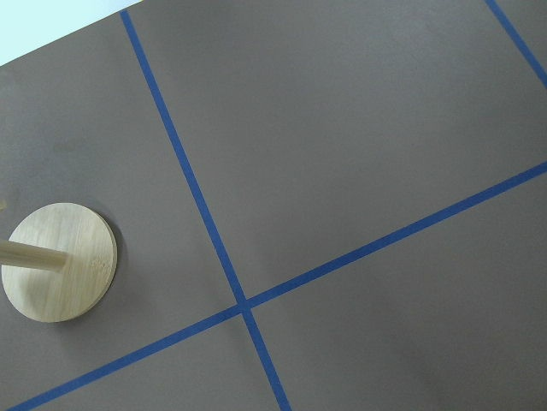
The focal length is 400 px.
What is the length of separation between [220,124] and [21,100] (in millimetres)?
253

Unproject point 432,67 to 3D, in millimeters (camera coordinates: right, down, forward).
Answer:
(178, -158, 448)

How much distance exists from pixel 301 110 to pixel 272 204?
113 millimetres

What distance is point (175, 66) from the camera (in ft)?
1.565

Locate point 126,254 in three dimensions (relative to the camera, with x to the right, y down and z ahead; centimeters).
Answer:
(-16.0, 5.1, 43.1)

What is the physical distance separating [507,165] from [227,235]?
30.4 cm

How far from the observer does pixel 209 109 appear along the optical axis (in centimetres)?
46.0

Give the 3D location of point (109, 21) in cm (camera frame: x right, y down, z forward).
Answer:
(-20.6, -23.4, 49.9)

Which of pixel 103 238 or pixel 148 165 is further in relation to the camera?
pixel 148 165

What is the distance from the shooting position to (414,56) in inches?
17.81

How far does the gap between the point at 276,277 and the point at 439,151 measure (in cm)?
22.0

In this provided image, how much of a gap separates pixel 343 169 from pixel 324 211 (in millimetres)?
52

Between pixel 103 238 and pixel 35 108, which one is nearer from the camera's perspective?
pixel 103 238

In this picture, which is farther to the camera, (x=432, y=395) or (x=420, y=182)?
(x=420, y=182)

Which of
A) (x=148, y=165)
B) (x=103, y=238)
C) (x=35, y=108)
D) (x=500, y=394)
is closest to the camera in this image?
(x=500, y=394)

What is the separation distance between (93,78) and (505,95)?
18.75 inches

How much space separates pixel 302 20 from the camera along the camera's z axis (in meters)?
0.475

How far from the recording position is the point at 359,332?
39.3 cm

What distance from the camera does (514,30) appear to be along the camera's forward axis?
1.473ft

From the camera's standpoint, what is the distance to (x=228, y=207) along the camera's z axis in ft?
1.421

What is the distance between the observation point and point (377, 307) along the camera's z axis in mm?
397

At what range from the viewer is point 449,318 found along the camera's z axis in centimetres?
38.9

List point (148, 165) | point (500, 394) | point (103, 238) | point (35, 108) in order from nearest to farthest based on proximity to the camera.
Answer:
point (500, 394) → point (103, 238) → point (148, 165) → point (35, 108)
